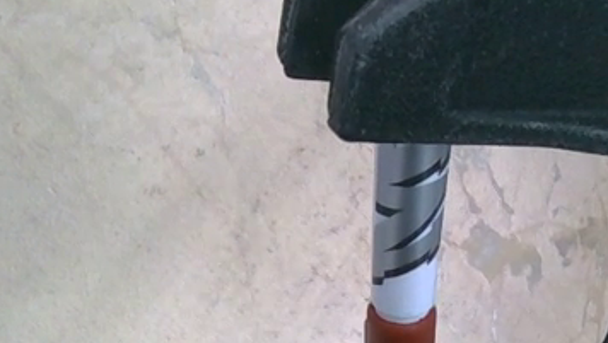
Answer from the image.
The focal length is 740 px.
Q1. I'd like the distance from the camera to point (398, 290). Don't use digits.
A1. Ten centimetres.

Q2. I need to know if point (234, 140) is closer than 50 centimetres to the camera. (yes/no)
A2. Yes.

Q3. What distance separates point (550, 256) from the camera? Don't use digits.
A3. Thirty-six centimetres.

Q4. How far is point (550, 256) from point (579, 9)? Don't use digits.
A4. Thirty centimetres.

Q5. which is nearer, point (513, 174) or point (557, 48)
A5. Point (557, 48).

